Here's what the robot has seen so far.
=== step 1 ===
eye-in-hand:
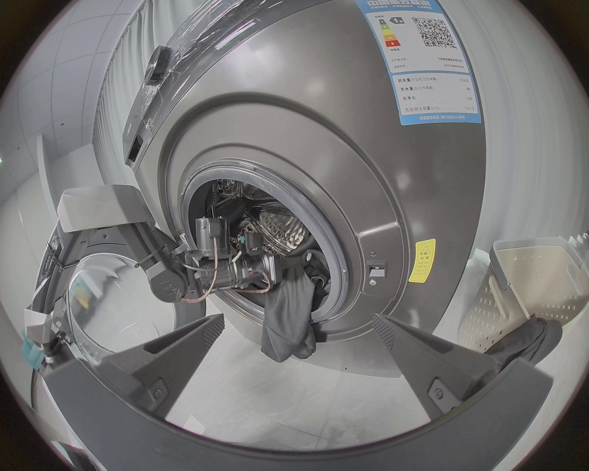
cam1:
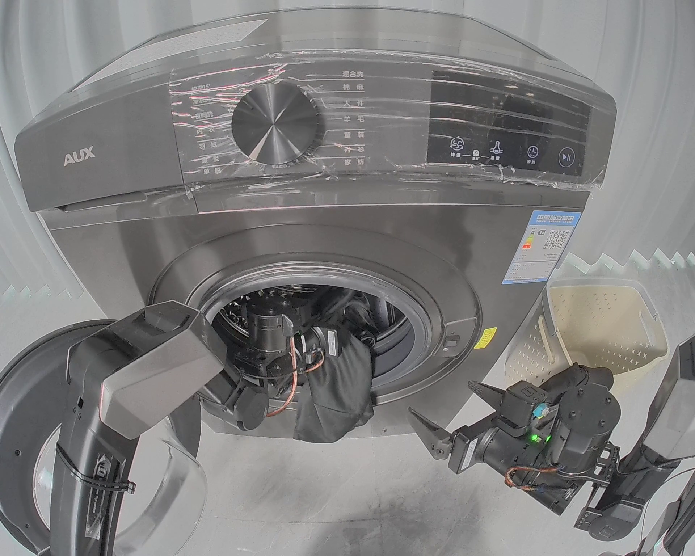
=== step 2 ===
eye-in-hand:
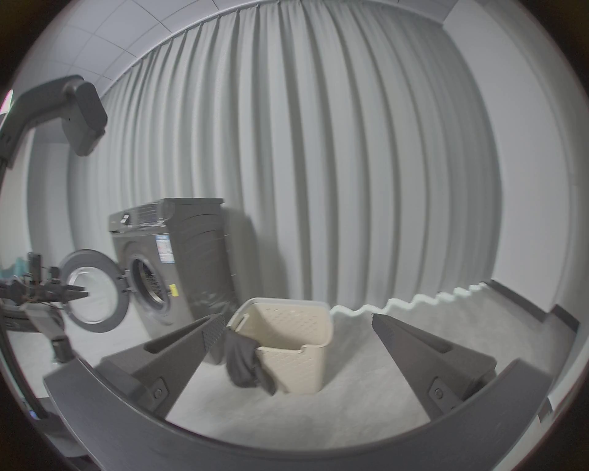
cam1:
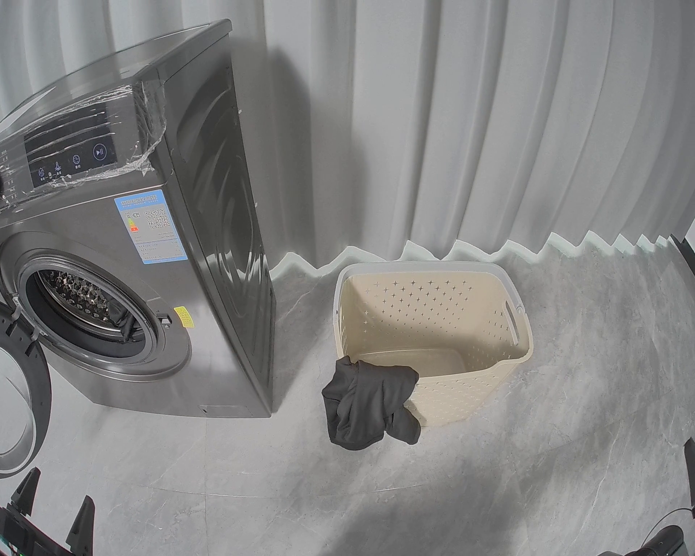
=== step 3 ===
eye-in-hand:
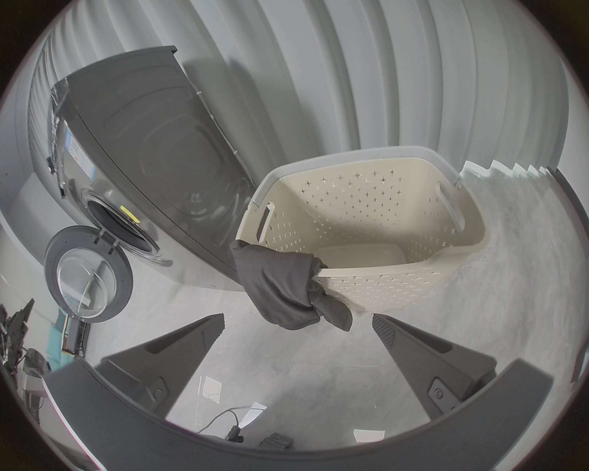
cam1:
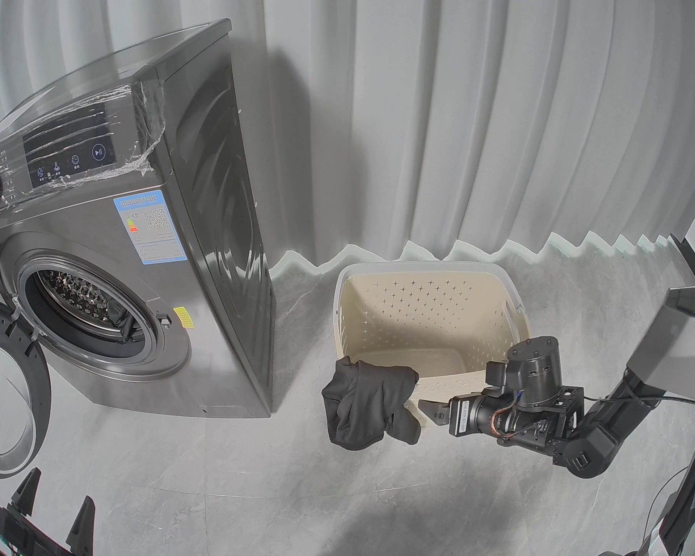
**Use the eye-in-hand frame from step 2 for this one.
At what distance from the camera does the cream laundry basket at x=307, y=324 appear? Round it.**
The camera is separated from the cream laundry basket at x=307, y=324 by 27 inches.

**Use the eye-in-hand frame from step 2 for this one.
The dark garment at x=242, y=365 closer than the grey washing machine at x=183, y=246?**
Yep.

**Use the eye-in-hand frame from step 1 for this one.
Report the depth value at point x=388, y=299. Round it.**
The distance from the camera to point x=388, y=299 comes out to 7 inches.

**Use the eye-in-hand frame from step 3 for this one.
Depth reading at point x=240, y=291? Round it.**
The distance from the camera to point x=240, y=291 is 25 inches.

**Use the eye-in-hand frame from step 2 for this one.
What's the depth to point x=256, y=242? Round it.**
The distance from the camera to point x=256, y=242 comes out to 40 inches.

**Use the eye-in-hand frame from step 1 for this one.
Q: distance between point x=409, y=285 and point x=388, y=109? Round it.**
Measured point to point, point x=409, y=285 and point x=388, y=109 are 7 inches apart.

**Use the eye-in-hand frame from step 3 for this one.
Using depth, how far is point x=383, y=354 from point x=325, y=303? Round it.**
The distance of point x=383, y=354 from point x=325, y=303 is about 11 inches.

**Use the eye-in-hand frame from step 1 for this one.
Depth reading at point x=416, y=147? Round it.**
From where the picture was taken, point x=416, y=147 is about 3 inches away.

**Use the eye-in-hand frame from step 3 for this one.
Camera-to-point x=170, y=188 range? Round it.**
The estimated depth of point x=170, y=188 from the camera is 12 inches.

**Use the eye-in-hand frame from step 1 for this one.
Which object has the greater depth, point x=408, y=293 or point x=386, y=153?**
Of point x=408, y=293 and point x=386, y=153, the one farther from the camera is point x=408, y=293.

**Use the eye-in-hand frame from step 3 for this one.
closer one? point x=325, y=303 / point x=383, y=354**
Between point x=325, y=303 and point x=383, y=354, the lens is nearest to point x=325, y=303.

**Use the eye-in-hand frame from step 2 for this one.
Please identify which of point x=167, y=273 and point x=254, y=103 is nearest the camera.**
Point x=167, y=273 and point x=254, y=103 differ in depth, and the closer of them is point x=167, y=273.

